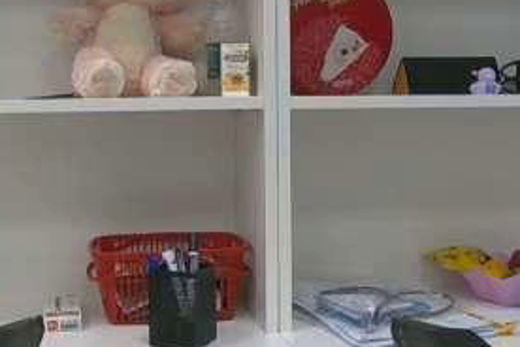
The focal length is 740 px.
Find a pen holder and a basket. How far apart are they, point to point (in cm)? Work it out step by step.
Pen holder: pixel (181, 298), depth ≈ 97.7 cm
Basket: pixel (123, 268), depth ≈ 107.5 cm
Gap in the image plane ≈ 8.9 cm
Depth gap = 107.5 - 97.7 = 9.8 cm
Total distance = √(gap in the image plane² + depth gap²) = √(8.9² + 9.8²) = 13.2 cm
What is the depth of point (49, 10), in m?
1.21
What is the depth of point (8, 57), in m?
1.22
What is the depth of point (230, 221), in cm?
127.5
